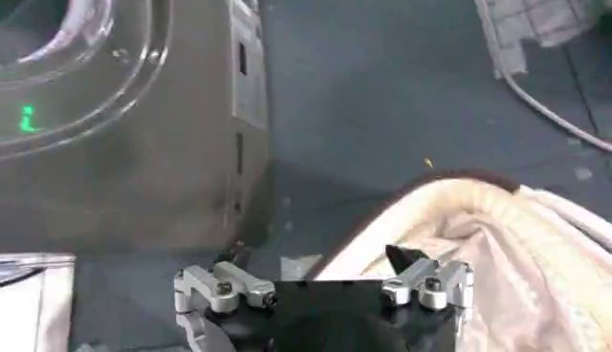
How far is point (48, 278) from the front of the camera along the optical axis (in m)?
0.861

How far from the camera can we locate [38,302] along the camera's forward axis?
2.795ft

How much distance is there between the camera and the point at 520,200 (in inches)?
12.96

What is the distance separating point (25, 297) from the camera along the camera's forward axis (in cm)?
84.8

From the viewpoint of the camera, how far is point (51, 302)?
852mm

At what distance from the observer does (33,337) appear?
83.9 centimetres

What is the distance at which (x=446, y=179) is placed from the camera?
37.0 centimetres

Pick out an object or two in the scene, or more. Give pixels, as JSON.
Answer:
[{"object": "cream laundry basket", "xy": [498, 239]}]

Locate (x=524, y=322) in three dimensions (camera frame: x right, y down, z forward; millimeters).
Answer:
(346, 229, 490)

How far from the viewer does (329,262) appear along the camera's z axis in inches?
16.33
